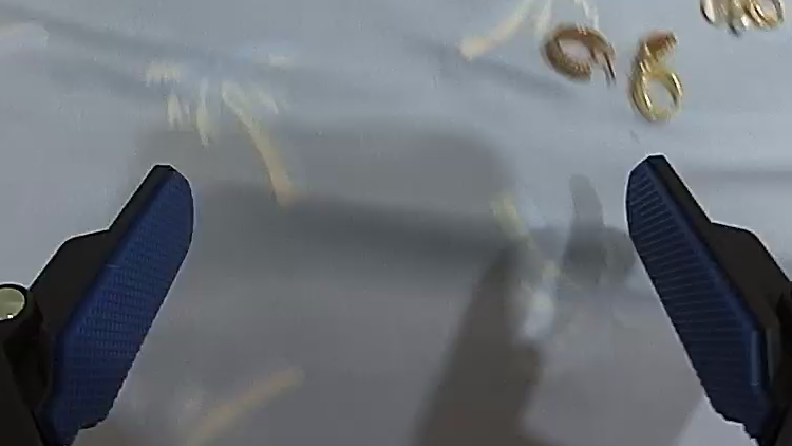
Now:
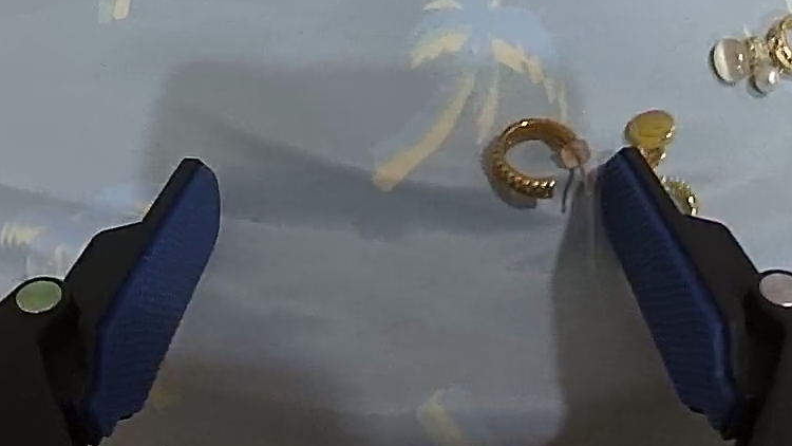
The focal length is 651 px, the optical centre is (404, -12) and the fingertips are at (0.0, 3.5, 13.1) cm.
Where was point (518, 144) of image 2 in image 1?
[565, 41]
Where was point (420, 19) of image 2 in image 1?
out of view
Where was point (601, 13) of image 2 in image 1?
out of view
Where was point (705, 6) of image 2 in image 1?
out of view
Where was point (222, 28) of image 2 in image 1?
out of view
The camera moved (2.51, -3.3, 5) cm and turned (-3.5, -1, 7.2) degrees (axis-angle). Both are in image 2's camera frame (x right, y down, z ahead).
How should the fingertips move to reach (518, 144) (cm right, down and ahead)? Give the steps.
Match in image 1: (565, 41)
Lens distortion: small
With the camera's turn undone = (565, 41) rotated by (3.5, 1, -7.2) degrees = (580, -20)
Disparity in y = -20 - 144 = -164 px
Pixels from centre = -20 - (-12) = -8 px
Depth = (focal length × move down - pixels from centre × move ahead) / disparity = (651 × (-3.3) - (-8) × 5) / (-164) = (-2148.3 - (-40)) / (-164) = -2108.3 / (-164) = 12.9 cm
Right of the camera = (x - centre x) × depth / focal length = (518 - 404) × 12.9 / 651 = 2.3 cm
Down from the camera = (y - centre y) × depth / focal length = (144 - (-12)) × 12.9 / 651 = 3.1 cm
Offset = (right, down, depth) - fingertips = (2.3, 3.1, 12.9) - (0.0, 3.5, 13.1) = (2.3, -0.4, -0.2) cm
Is that point where the fingertips would close? maybe
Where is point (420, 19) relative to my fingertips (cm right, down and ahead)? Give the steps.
Match in image 1: out of view, so can't triangulate
Estimated depth ≈ 14.1 cm
Right of the camera = (x - centre x) × depth / focal length = (420 - 404) × 14.1 / 651 = 0.3 cm
Down from the camera = (y - centre y) × depth / focal length = (19 - (-12)) × 14.1 / 651 = 0.7 cm
Offset = (right, down, depth) - fingertips = (0.3, 0.7, 14.1) - (0.0, 3.5, 13.1) = (0.3, -2.8, 1.0) cm
Is that point where the fingertips would close? no
